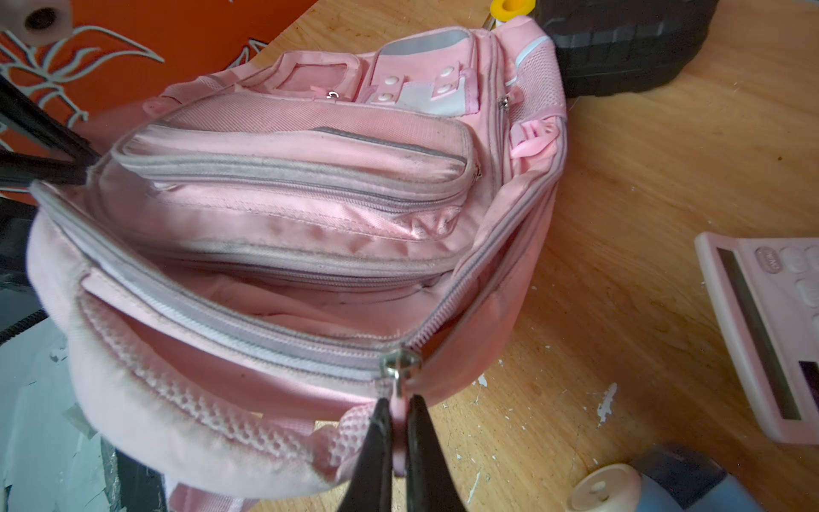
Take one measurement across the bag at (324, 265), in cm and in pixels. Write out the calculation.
Physical size ~ 22.8 cm
Opposite edges: (68, 341), (554, 198)
Apparent size = sqrt((554 - 68)**2 + (341 - 198)**2) = 507 px
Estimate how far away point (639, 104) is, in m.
0.294
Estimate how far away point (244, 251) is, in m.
0.151
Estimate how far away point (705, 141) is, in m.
0.262
